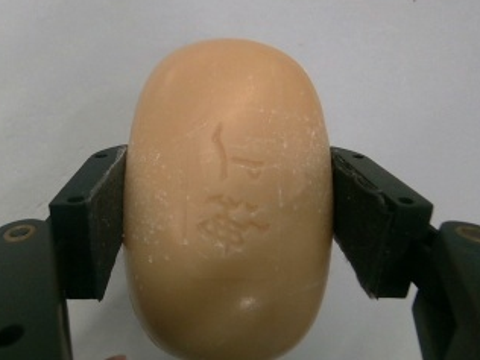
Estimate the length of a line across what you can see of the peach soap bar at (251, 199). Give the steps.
Physical span ≈ 5.8 cm
Opposite edges: (125, 199), (330, 199)
Span in the image = 330 − 125 = 205 px
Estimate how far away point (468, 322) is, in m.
0.053
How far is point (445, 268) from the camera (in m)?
0.064
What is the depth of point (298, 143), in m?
0.088
